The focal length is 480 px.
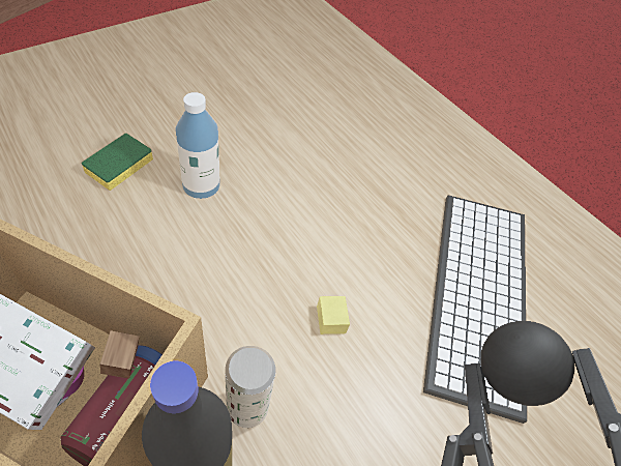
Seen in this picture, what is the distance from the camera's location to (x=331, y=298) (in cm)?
67.2

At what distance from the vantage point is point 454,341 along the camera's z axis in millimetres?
672

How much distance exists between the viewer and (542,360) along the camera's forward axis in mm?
311

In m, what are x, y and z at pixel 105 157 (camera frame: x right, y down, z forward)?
(-0.345, -0.126, 0.782)

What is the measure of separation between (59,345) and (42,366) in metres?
0.026

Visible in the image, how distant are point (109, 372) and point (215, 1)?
3.206ft

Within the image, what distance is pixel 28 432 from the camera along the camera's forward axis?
533mm

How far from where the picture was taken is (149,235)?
2.395ft

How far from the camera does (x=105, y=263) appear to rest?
68.9 centimetres

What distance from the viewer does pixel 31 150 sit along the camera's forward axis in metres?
0.804

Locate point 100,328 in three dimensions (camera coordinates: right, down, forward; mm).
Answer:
(-282, 129, 618)

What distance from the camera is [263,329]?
660 millimetres

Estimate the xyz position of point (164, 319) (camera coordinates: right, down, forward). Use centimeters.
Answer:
(-15.5, 9.1, 49.2)

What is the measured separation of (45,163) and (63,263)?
38.0 cm

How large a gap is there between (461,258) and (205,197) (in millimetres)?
419

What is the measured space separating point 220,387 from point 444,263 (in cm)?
38.6

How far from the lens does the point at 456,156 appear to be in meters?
0.929
